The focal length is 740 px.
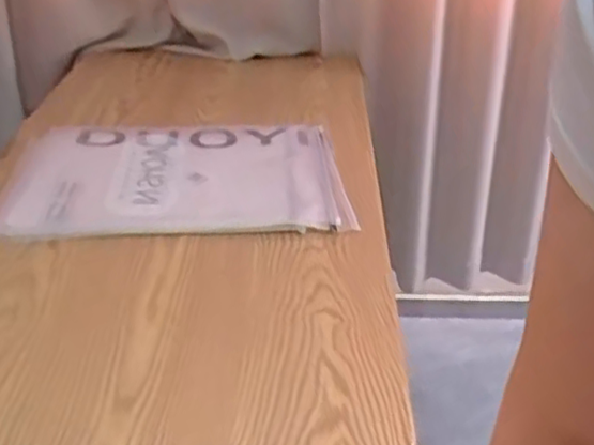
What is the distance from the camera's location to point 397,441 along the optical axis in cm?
67.5

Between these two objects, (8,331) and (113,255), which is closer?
(8,331)

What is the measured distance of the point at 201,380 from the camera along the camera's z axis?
73.9cm

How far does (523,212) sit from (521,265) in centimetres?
16.3

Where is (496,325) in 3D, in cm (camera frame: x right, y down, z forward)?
(55.4, 28.8, 205.9)

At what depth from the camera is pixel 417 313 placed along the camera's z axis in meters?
2.023

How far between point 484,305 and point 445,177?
1.453 feet

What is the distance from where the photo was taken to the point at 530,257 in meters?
1.938

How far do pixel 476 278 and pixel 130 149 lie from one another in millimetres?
1150

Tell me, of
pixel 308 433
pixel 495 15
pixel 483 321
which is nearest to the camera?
pixel 308 433

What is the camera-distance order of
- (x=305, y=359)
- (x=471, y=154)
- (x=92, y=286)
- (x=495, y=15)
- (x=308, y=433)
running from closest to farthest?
1. (x=308, y=433)
2. (x=305, y=359)
3. (x=92, y=286)
4. (x=495, y=15)
5. (x=471, y=154)

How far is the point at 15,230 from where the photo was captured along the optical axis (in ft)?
3.252

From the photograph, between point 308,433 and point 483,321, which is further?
point 483,321

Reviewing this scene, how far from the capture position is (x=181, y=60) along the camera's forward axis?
5.622 ft

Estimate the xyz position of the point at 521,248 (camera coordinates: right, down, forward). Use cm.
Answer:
(58.9, 6.9, 193.7)

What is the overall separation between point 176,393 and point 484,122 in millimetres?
1293

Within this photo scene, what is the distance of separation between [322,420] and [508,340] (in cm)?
141.7

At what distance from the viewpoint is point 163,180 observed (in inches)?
44.02

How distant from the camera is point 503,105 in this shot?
179.9 centimetres

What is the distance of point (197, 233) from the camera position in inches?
38.93

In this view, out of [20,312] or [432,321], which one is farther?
[432,321]

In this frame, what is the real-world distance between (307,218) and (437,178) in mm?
889

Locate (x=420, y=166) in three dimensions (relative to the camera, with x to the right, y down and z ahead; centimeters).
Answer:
(30.4, -13.9, 183.1)
